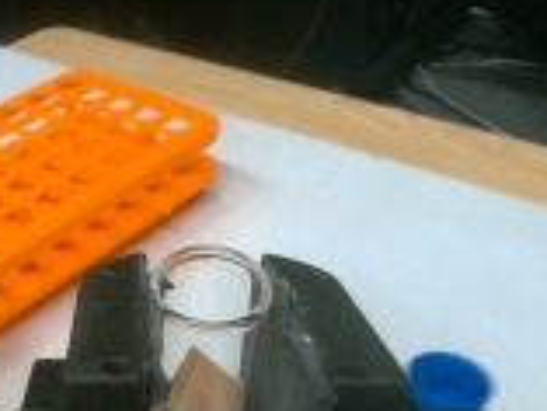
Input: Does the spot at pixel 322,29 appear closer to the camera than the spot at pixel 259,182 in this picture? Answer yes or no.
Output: no
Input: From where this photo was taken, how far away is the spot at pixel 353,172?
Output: about 0.46 metres
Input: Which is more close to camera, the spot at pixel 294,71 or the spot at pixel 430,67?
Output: the spot at pixel 294,71
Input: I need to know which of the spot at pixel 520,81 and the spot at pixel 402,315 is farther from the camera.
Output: the spot at pixel 520,81
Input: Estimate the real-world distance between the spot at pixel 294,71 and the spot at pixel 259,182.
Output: about 1.30 metres
